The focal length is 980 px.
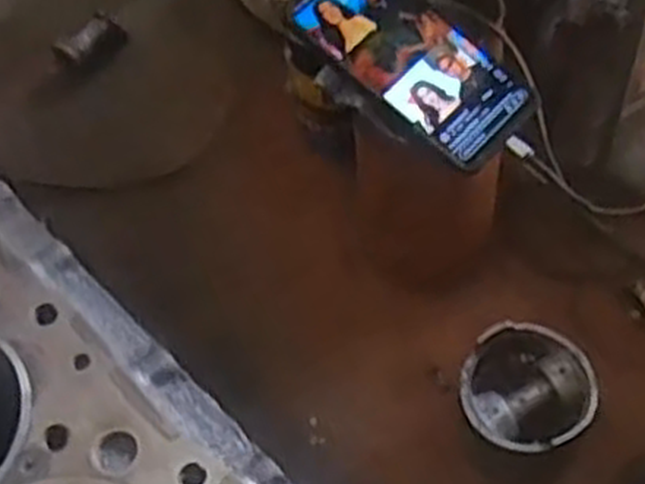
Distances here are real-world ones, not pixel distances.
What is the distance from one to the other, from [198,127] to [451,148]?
13.43 inches

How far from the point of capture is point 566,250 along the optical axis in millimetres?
801

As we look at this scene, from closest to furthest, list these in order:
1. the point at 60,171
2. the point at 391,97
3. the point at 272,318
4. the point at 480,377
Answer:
the point at 391,97
the point at 480,377
the point at 272,318
the point at 60,171

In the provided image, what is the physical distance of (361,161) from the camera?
2.297ft

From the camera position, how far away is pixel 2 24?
3.218ft

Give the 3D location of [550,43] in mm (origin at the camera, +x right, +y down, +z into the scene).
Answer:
(205, -179, 869)

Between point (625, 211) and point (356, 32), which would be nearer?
point (356, 32)

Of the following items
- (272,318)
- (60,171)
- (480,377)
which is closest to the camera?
(480,377)

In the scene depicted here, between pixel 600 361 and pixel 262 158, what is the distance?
34.0 cm

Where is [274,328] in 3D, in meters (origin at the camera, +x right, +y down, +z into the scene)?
(-0.038, 0.069, 0.791)

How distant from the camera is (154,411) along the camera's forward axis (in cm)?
43.6

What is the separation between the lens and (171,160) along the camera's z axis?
0.892 m

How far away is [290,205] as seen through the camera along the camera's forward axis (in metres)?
0.849

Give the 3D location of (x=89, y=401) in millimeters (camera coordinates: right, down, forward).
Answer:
(-100, 69, 441)

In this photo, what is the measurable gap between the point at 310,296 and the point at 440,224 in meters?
0.158

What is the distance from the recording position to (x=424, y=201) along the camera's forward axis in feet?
2.235

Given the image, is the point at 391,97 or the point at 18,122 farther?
the point at 18,122

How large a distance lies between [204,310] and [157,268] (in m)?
0.061

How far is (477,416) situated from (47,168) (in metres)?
0.447

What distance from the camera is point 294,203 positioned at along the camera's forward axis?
848 mm

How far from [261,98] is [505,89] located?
32.2 centimetres

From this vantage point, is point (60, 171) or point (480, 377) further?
point (60, 171)

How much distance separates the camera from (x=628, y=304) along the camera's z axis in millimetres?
774
